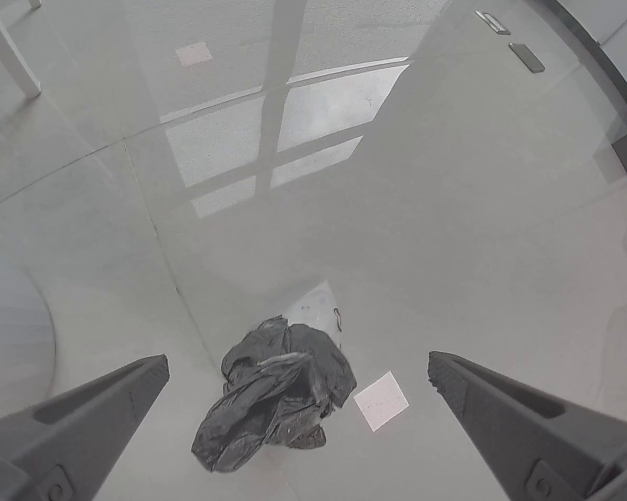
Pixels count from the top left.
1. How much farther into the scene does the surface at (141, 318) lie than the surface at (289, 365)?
The difference in camera distance, the surface at (141, 318) minus the surface at (289, 365), is 0.13 m.
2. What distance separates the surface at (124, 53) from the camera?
The depth at the surface at (124, 53) is 0.31 m.
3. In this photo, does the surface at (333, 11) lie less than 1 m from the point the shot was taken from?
yes
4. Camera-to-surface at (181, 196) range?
The camera is separated from the surface at (181, 196) by 0.29 m.
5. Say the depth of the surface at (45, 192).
The z-distance from the camera to the surface at (45, 192) is 0.24 m.
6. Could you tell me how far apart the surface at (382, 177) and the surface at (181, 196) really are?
The distance from the surface at (382, 177) to the surface at (181, 196) is 0.26 m.
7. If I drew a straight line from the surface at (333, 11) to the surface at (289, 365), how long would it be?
Between the surface at (333, 11) and the surface at (289, 365), the distance is 0.64 m.
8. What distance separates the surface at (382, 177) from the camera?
The depth of the surface at (382, 177) is 0.36 m.
